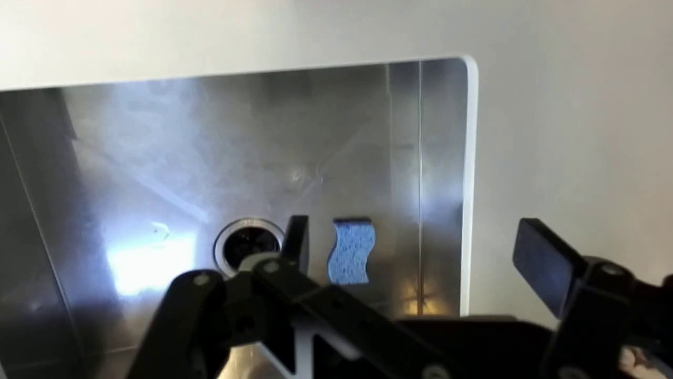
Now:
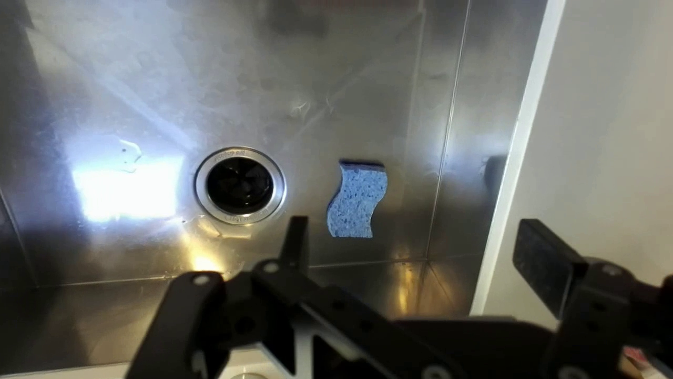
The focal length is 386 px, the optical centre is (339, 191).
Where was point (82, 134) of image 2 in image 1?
[122, 221]
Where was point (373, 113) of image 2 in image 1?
[356, 179]
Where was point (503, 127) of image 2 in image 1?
[457, 182]
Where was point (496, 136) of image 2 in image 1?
[453, 189]
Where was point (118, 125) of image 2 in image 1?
[151, 211]
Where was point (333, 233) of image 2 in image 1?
[334, 282]
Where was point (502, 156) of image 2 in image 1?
[460, 205]
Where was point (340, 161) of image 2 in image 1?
[334, 220]
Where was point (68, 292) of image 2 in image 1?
[109, 359]
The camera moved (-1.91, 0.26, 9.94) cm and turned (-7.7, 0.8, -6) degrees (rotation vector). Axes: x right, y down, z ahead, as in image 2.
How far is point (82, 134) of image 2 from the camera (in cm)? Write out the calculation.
In image 1: (122, 221)
Lens distortion: small
Corrected for the turn = (122, 221) rotated by (7.7, -0.8, 6) degrees = (115, 146)
Parallax in x = 115 − 82 = 33 px
Pixels from centre = 115 − 339 = -224 px
Depth = (focal length × move right − pixels from centre × move ahead) / parallax = (386 × (-1.91) − (-224) × 9.94) / 33 = (-737.26 − (-2226.56)) / 33 = 1489.3 / 33 = 45.1 cm
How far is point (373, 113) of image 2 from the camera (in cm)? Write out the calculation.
In image 1: (356, 179)
Lens distortion: small
Corrected for the turn = (356, 179) rotated by (7.7, -0.8, 6) degrees = (355, 128)
Parallax in x = 355 − 373 = -18 px
Pixels from centre = 355 − 339 = 16 px
Depth = (focal length × move right − pixels from centre × move ahead) / parallax = (386 × (-1.91) − 16 × 9.94) / (-18) = (-737.26 − 159.04) / (-18) = -896.3 / (-18) = 49.8 cm
